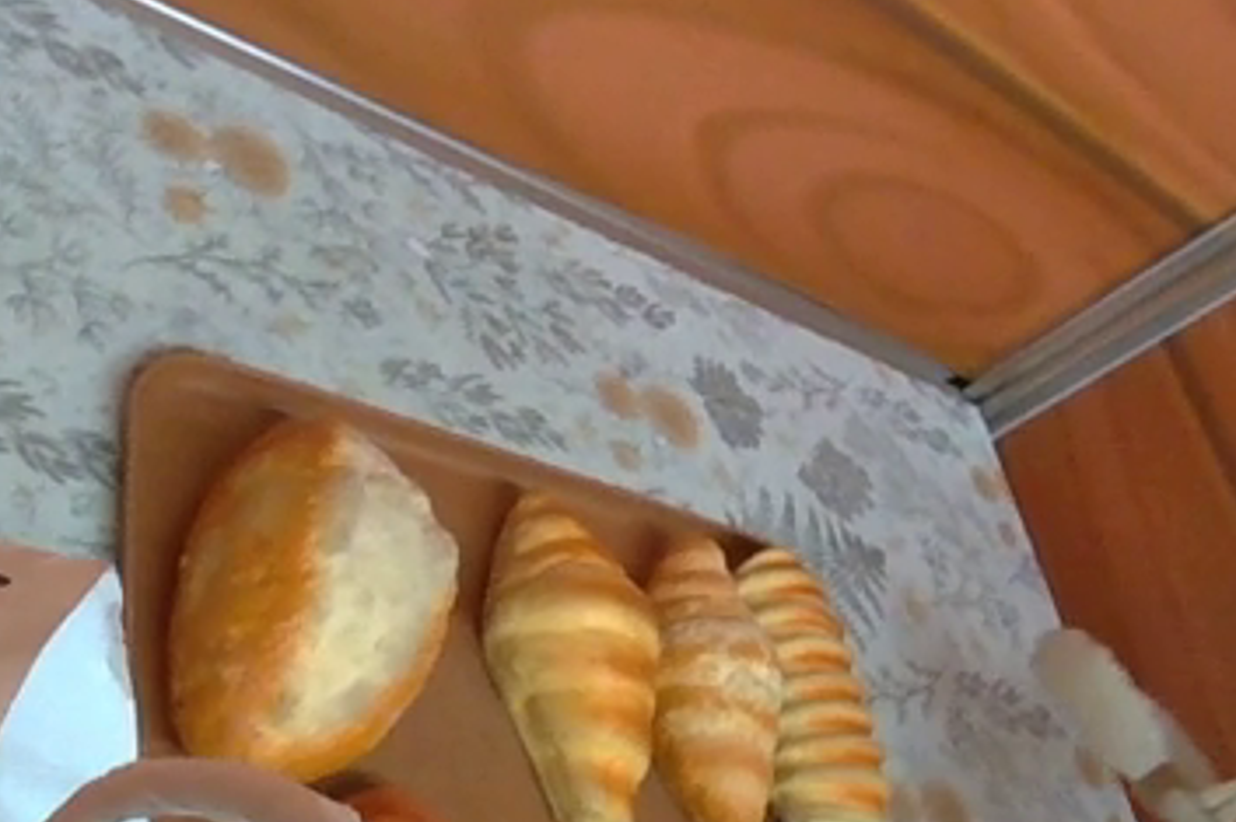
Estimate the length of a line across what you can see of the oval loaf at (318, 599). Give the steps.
Physical size ≈ 9.5 cm
Edge pixels: (176, 564), (448, 632)
Size in pixels = √((448 − 176)² + (632 − 564)²) = 280 px
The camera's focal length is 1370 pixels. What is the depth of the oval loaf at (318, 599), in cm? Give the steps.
Distance = focal length × physical size ÷ size in pixels = 1370 × 9.5 ÷ 280 = 46.5 cm
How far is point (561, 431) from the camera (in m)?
0.665
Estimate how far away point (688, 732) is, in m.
0.568
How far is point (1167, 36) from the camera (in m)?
0.775
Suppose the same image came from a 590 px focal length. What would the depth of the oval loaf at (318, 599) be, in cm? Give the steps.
Distance = focal length × physical size ÷ size in pixels = 590 × 9.5 ÷ 280 = 20.0 cm
